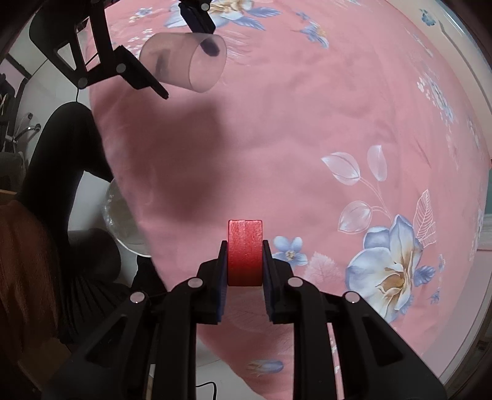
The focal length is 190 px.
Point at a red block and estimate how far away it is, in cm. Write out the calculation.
Position in the image: (245, 235)
Opposite edges: (244, 220), (244, 286)
Size in the image = 286 - 220 = 66 px
Physical size ≈ 3.9 cm
Distance = focal length × physical size / size in the image = 190 × 3.9 / 66 = 11.2 cm
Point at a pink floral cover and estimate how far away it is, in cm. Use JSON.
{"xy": [335, 130], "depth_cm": 22.5}
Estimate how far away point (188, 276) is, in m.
0.20
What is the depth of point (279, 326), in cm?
19.1
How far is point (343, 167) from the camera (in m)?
0.22
